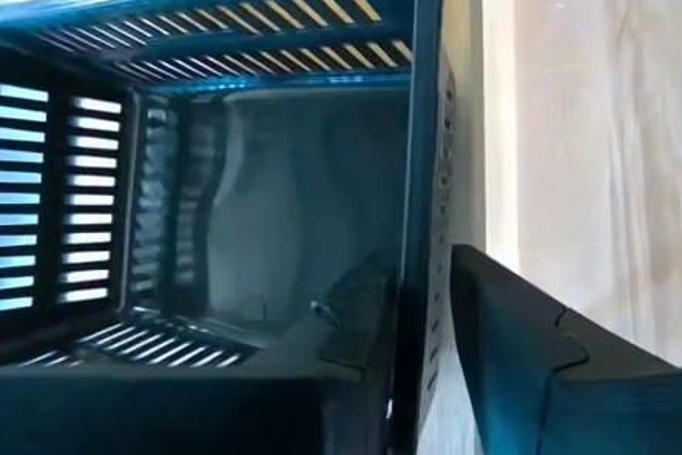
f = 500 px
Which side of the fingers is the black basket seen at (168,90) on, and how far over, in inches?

left: 3.6

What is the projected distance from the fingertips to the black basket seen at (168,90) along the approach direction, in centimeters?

9.2

